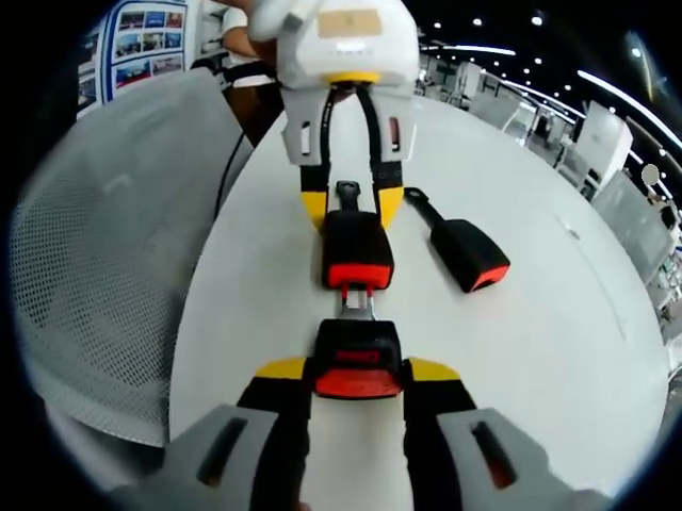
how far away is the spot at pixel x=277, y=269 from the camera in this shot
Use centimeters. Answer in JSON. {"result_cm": 17.8}
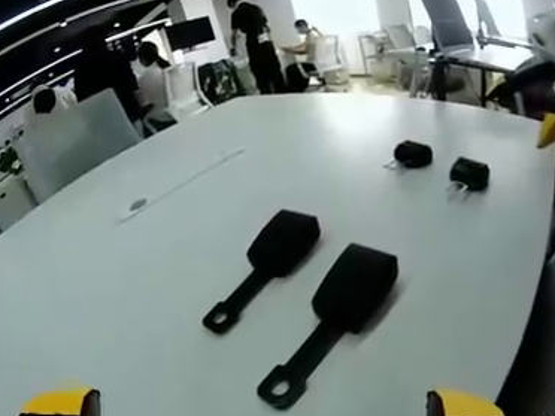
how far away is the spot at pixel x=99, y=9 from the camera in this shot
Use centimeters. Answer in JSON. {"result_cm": 386.5}
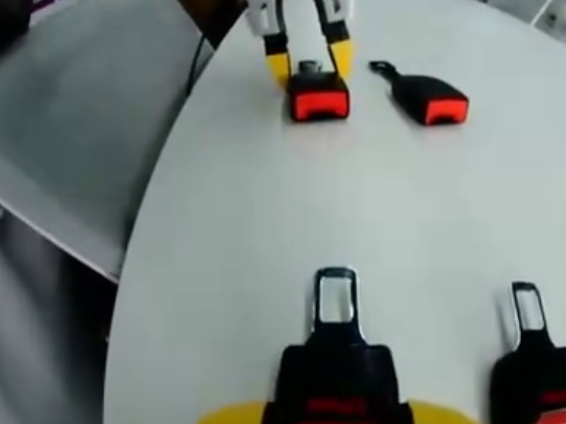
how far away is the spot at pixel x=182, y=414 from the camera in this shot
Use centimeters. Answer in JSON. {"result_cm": 12.1}
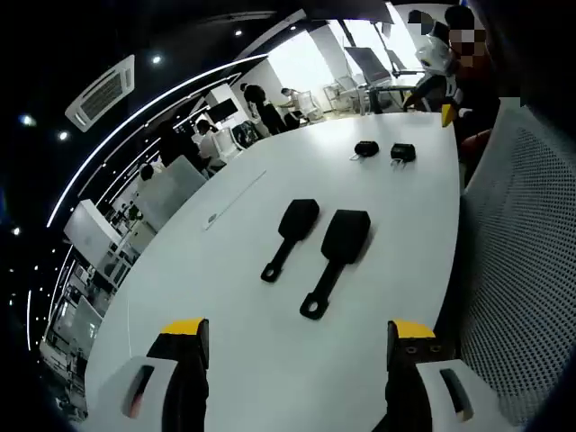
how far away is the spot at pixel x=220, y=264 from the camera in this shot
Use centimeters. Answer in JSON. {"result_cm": 40.7}
